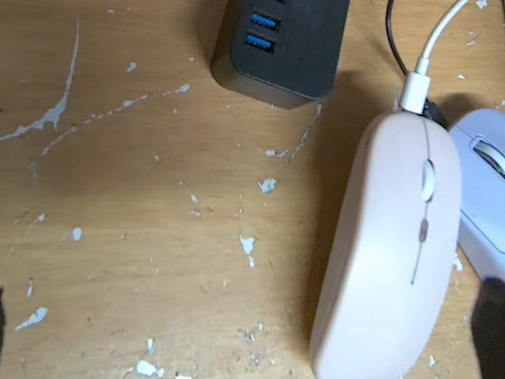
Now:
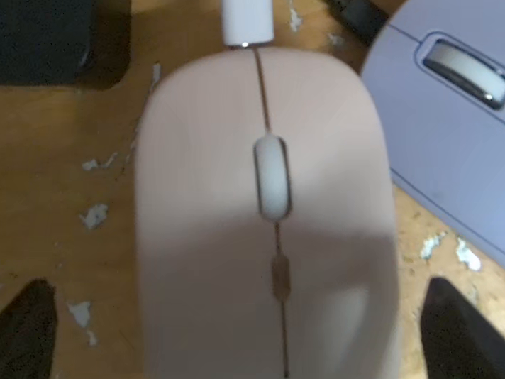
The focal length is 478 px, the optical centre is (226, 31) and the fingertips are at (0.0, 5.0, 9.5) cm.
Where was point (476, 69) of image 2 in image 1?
[501, 159]
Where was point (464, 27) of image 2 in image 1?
[492, 138]
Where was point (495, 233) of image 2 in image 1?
[494, 238]
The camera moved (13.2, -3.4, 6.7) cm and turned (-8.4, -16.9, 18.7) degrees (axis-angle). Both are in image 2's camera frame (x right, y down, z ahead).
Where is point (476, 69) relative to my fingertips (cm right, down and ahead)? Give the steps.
In image 1: (501, 159)
Lens distortion: small
Corrected for the turn = (501, 159) rotated by (8.4, 16.9, -18.7) degrees = (750, -33)
Parallax in x = 750 - 476 = 274 px
Pixels from centre = 750 - 226 = 524 px
Depth = (focal length * move right - pixels from centre * move ahead) / parallax = (478 * 13.2 - 524 * 6.7) / 274 = (6309.6 - 3510.8) / 274 = 2798.8 / 274 = 10.2 cm
Right of the camera = (x - centre x) * depth / focal length = (476 - 226) * 10.2 / 478 = 5.3 cm
Down from the camera = (y - centre y) * depth / focal length = (69 - 31) * 10.2 / 478 = 0.8 cm
Offset = (right, down, depth) - fingertips = (5.3, 0.8, 10.2) - (0.0, 5.0, 9.5) = (5.3, -4.2, 0.7) cm
Is that point where the fingertips would close? no
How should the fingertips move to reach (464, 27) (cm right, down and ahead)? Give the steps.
In image 1: (492, 138)
Lens distortion: small
Corrected for the turn = (492, 138) rotated by (8.4, 16.9, -18.7) degrees = (730, -54)
Parallax in x = 730 - 464 = 266 px
Pixels from centre = 730 - 226 = 504 px
Depth = (focal length * move right - pixels from centre * move ahead) / parallax = (478 * 13.2 - 504 * 6.7) / 266 = (6309.6 - 3376.8) / 266 = 2932.8 / 266 = 11.0 cm
Right of the camera = (x - centre x) * depth / focal length = (464 - 226) * 11.0 / 478 = 5.5 cm
Down from the camera = (y - centre y) * depth / focal length = (27 - 31) * 11.0 / 478 = -0.1 cm
Offset = (right, down, depth) - fingertips = (5.5, -0.1, 11.0) - (0.0, 5.0, 9.5) = (5.5, -5.1, 1.5) cm
Is that point where the fingertips would close? no
